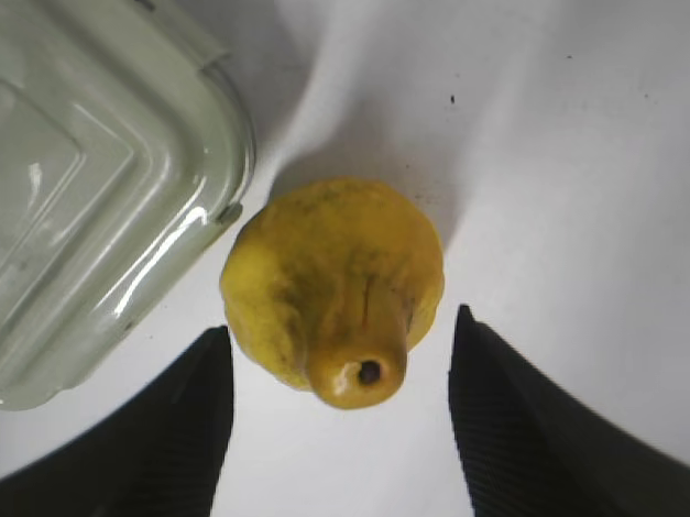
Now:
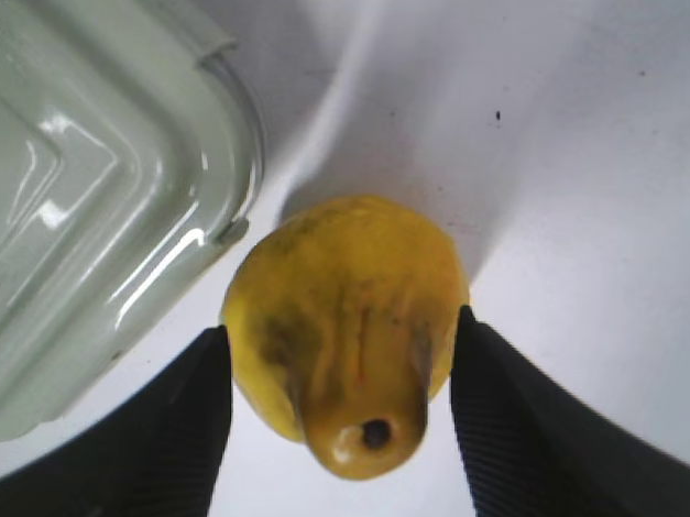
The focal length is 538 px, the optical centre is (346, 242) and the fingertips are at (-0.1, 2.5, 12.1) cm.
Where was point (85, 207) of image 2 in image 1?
[104, 194]
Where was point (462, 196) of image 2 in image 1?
[427, 172]
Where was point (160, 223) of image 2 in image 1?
[169, 206]
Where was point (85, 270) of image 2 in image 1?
[103, 248]
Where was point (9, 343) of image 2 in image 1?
[35, 316]
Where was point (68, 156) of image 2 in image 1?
[90, 151]
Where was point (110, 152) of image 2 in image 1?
[127, 146]
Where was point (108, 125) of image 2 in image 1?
[124, 124]
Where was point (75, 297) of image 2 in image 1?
[94, 273]
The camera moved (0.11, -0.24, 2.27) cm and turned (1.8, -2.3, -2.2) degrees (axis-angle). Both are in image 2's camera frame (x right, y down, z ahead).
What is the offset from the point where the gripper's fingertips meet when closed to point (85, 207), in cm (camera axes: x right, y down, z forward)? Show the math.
In image 1: (104, 194)
Lens distortion: small
With the camera's turn undone = (104, 194) rotated by (-1.8, 2.3, 2.2) degrees = (132, 203)
Shift in x = 132 − 85 = 47 px
Pixels from centre = 132 − 346 = -214 px
Depth = (focal length × move right − pixels from centre × move ahead) / shift = (538 × 0.11 − (-214) × 2.27) / 47 = (59.18 − (-485.78)) / 47 = 544.96 / 47 = 11.6 cm
Right of the camera = (x − centre x) × depth / focal length = (85 − 346) × 11.6 / 538 = -5.6 cm
Down from the camera = (y − centre y) × depth / focal length = (207 − 242) × 11.6 / 538 = -0.8 cm
Offset = (right, down, depth) − fingertips = (-5.6, -0.8, 11.6) − (-0.1, 2.5, 12.1) = (-5.5, -3.3, -0.5) cm
Would the fingertips close on that exact spot? no
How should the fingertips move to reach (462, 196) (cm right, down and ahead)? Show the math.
In image 1: (427, 172)
Lens distortion: small, but the point shifts too little to triangulate reliably
Estimated depth ≈ 16.8 cm
Right of the camera = (x − centre x) × depth / focal length = (462 − 346) × 16.8 / 538 = 3.6 cm
Down from the camera = (y − centre y) × depth / focal length = (196 − 242) × 16.8 / 538 = -1.4 cm
Offset = (right, down, depth) − fingertips = (3.6, -1.4, 16.8) − (-0.1, 2.5, 12.1) = (3.7, -3.9, 4.7) cm
Would the fingertips close on that exact spot? no
